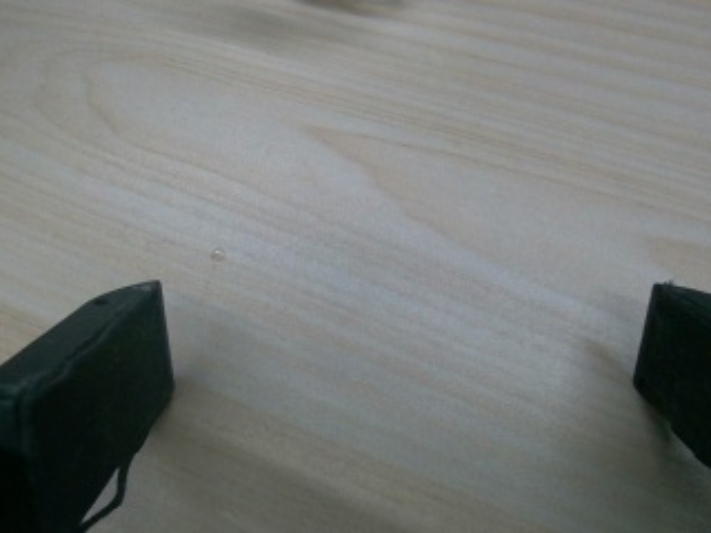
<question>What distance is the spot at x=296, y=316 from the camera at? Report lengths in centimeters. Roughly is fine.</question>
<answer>10</answer>
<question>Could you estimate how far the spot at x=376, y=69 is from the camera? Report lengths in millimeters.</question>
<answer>138</answer>
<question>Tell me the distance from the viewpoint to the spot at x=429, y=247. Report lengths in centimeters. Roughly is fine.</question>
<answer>11</answer>
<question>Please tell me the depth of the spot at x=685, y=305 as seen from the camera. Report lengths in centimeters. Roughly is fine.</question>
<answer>7</answer>
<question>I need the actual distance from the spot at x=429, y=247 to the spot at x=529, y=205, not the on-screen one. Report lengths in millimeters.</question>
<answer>27</answer>
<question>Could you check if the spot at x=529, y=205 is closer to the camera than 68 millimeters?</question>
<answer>nope</answer>
